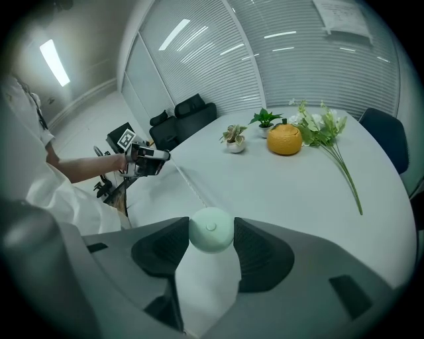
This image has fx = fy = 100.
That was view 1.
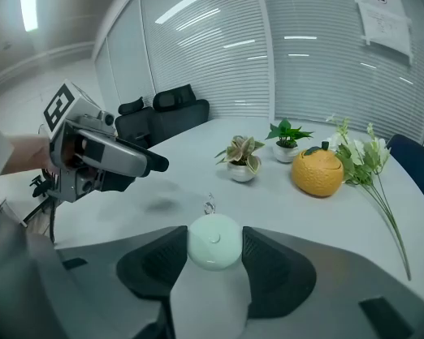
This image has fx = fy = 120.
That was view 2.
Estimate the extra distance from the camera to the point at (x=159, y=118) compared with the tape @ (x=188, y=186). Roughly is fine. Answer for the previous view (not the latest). 109 centimeters.
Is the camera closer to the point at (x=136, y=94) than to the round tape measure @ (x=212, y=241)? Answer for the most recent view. No.
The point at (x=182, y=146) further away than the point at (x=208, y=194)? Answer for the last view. Yes.
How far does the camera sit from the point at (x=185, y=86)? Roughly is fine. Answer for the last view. 82 centimeters.
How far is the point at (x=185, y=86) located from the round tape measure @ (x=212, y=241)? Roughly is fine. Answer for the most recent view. 102 centimeters.
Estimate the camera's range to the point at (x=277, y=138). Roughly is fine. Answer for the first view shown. 22 centimeters.
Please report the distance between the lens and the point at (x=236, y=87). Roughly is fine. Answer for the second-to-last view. 67 centimeters.
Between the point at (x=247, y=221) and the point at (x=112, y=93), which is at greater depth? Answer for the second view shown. The point at (x=112, y=93).
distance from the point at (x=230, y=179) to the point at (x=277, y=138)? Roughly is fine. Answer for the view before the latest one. 16 centimeters.
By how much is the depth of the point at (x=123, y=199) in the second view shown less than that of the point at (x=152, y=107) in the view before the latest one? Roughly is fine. 133 centimeters.
